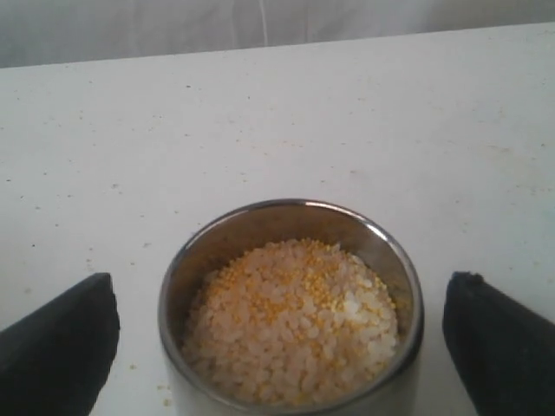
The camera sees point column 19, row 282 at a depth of 22.6 cm.
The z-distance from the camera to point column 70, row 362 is 9.4 cm.
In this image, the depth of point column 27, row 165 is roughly 31.7 cm.
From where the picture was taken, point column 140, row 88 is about 41.4 cm away.
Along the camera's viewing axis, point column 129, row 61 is 47.1 cm out.
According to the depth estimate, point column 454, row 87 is 38.0 cm from the camera.
